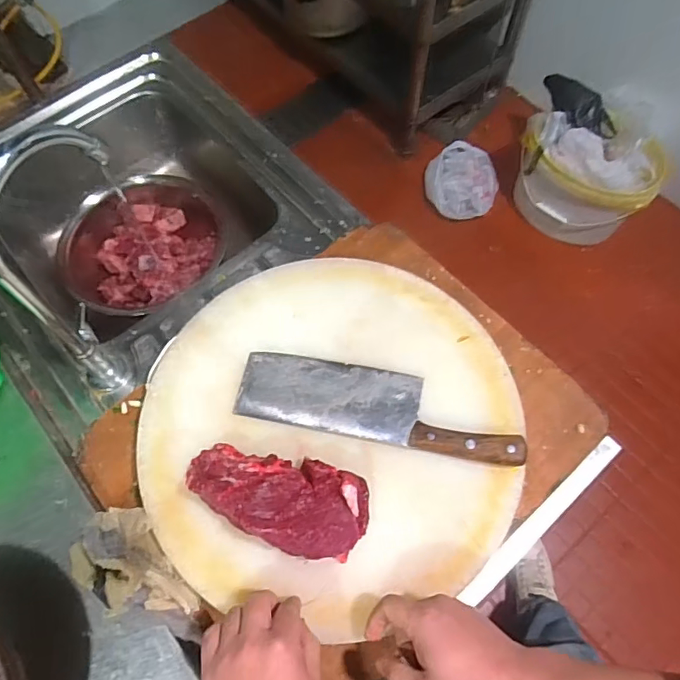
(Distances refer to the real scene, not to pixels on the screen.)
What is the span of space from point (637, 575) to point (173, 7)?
9.553ft

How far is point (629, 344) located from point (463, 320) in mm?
1247

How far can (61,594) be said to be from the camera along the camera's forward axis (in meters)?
0.514

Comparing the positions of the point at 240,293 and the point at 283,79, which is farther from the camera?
the point at 283,79

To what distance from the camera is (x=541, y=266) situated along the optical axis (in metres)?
1.779

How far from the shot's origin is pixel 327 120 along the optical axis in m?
2.042

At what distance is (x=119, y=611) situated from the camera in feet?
1.640

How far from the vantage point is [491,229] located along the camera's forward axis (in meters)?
1.786

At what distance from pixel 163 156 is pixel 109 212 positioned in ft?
0.684

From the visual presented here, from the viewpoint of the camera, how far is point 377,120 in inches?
74.13

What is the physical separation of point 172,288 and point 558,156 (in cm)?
123.6

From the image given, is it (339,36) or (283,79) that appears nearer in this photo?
(339,36)

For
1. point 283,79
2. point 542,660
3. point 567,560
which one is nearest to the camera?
point 542,660

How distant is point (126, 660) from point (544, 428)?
1.644 ft

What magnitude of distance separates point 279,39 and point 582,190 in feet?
4.412

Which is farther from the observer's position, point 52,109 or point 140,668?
point 52,109

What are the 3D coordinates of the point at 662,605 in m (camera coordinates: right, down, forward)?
(0.974, 0.802, 1.541)

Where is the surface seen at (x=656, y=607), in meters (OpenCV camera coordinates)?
(0.964, 0.814, 1.551)

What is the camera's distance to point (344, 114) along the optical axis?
1944 millimetres

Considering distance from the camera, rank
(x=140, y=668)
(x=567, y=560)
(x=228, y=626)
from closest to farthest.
(x=228, y=626), (x=140, y=668), (x=567, y=560)

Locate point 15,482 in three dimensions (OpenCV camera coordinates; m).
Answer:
(-0.360, 0.159, 0.566)

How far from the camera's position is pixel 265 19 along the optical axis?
209.6cm

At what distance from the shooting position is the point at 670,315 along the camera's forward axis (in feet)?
4.854
